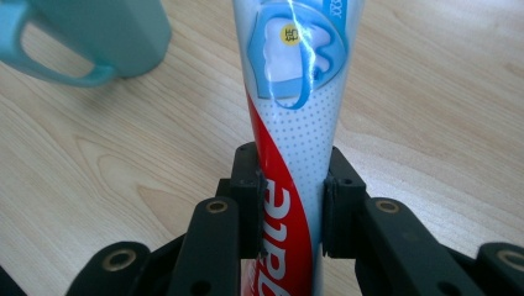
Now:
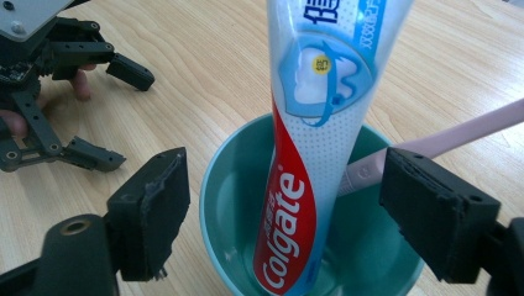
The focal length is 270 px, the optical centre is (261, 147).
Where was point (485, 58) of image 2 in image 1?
out of view
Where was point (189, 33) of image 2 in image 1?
out of view
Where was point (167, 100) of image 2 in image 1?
out of view
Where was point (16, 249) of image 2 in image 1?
out of view
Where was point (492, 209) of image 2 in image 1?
on the gripper
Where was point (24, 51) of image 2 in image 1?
moved
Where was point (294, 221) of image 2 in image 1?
moved
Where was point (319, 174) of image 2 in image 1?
moved
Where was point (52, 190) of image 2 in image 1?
out of view
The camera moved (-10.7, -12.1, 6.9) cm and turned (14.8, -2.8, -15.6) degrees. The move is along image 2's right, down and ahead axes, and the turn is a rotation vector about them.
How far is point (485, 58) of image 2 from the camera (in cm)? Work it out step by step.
In image 1: out of view, so can't triangulate
Depth by eye: about 28.6 cm
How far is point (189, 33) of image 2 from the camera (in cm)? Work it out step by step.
In image 1: out of view, so can't triangulate
Depth by eye: about 32.2 cm
